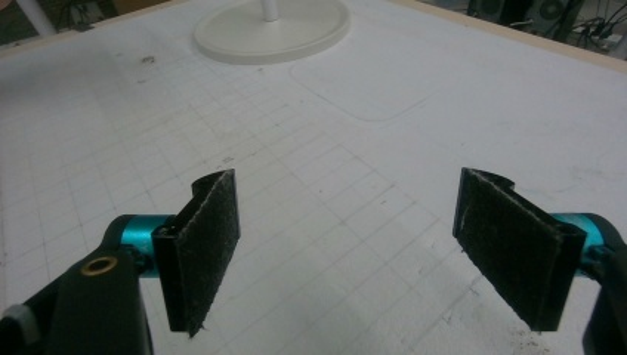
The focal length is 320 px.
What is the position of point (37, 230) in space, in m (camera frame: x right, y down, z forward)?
(-0.195, 0.038, 0.226)

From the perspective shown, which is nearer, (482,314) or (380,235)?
(482,314)

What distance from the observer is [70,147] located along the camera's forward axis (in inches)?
11.38

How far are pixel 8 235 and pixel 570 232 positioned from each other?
312 millimetres

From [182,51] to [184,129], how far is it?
0.174 m

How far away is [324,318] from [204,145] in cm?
17.6

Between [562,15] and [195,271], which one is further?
[562,15]

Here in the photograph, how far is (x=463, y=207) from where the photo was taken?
0.322 ft

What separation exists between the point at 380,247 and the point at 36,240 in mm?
233

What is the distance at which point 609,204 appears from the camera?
20.1 cm

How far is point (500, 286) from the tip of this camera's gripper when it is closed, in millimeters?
54

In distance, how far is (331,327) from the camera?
164mm

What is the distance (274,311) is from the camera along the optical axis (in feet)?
0.566

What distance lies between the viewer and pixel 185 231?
0.070 m

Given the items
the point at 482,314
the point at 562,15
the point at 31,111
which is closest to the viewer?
the point at 482,314

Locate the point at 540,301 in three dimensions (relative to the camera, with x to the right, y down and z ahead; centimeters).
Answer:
(4.9, 2.7, 6.8)

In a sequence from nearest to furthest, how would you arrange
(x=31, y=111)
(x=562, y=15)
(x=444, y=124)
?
(x=444, y=124) < (x=31, y=111) < (x=562, y=15)

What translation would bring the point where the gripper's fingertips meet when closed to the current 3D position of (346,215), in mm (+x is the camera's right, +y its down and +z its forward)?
(13, 19, 99)

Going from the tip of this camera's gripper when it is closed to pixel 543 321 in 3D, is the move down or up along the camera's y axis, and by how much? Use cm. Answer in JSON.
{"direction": "down", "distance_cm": 2.5}

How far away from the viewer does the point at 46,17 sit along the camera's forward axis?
65.96 inches

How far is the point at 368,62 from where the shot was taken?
349mm

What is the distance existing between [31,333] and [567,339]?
202 millimetres

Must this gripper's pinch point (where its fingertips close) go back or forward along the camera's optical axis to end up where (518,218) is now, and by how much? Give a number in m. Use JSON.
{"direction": "back", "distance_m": 0.039}

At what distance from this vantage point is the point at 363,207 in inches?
8.47

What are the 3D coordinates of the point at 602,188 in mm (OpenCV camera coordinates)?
(190, 8, 210)

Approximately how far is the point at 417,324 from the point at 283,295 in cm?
7.2

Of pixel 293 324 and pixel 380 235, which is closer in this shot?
pixel 293 324
